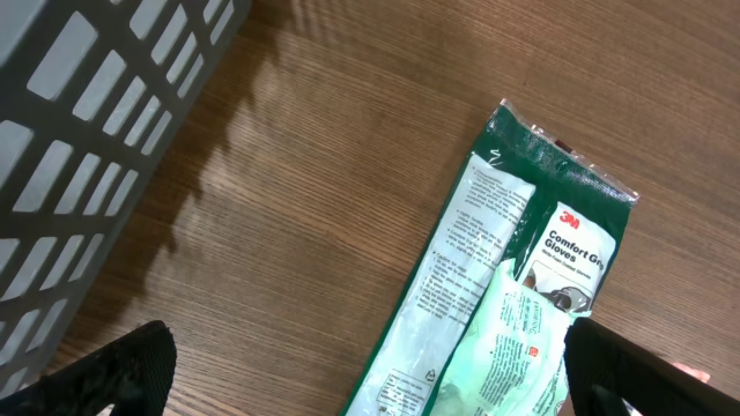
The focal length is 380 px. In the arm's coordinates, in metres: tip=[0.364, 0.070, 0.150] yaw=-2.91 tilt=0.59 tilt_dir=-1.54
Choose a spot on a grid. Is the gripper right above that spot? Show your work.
Grid: pixel (109, 61)
Spot straight below the gripper: (337, 287)
Error right in the picture ≈ -0.090 m
Error up in the picture ≈ 0.090 m
Picture right, in the arm's axes = (cos(yaw), sin(yaw)) = (cos(-2.91), sin(-2.91)) = (-0.973, -0.230)
Picture up, in the arm's axes = (-sin(yaw), cos(yaw)) = (0.230, -0.973)
Move = error right × picture right + error up × picture up = -0.090 × (-0.973, -0.230) + 0.090 × (0.230, -0.973) = (0.108, -0.067) m
Goal = tip + move = (0.364, 0.070) + (0.108, -0.067) = (0.472, 0.003) m
Distance to move = √(0.108² + (-0.067)²) = 0.127 m
Lined up (within 0.02 m)? 0.127 ≥ 0.02, so no
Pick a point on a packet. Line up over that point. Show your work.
Packet: pixel (533, 201)
Spot straight below the gripper: (337, 287)
Error right in the picture ≈ 0.139 m
Error up in the picture ≈ 0.062 m
Picture right, in the arm's axes = (cos(yaw), sin(yaw)) = (cos(-2.91), sin(-2.91)) = (-0.973, -0.230)
Picture up, in the arm's axes = (-sin(yaw), cos(yaw)) = (0.230, -0.973)
Move = error right × picture right + error up × picture up = 0.139 × (-0.973, -0.230) + 0.062 × (0.230, -0.973) = (-0.121, -0.092) m
Goal = tip + move = (0.364, 0.070) + (-0.121, -0.092) = (0.243, -0.022) m
Distance to move = √((-0.121)² + (-0.092)²) = 0.152 m
Lined up already (within 0.02 m)? 0.152 ≥ 0.02, so no
